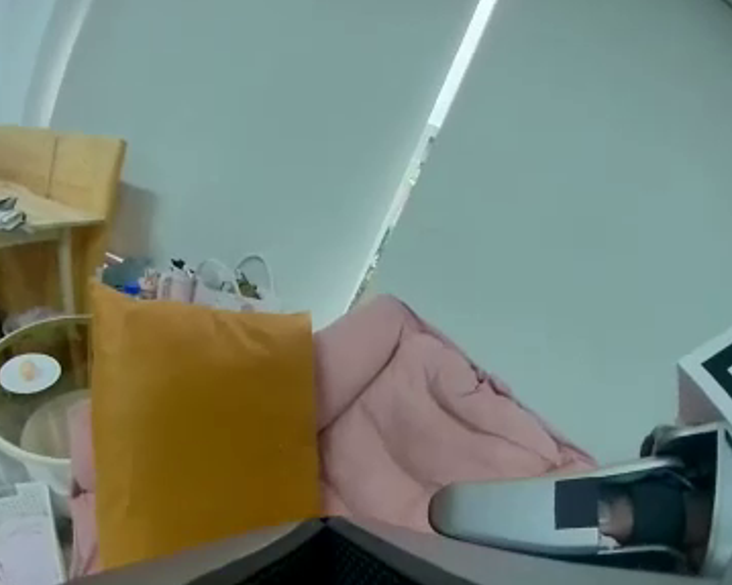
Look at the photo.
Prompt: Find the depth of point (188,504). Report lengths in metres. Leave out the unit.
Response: 0.286

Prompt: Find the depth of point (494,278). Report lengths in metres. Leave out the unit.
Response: 0.912

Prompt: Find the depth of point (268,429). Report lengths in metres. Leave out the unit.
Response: 0.408

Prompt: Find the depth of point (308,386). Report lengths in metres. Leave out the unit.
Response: 0.505

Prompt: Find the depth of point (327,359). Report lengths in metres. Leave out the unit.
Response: 0.615

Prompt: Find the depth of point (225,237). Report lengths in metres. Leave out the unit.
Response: 1.098

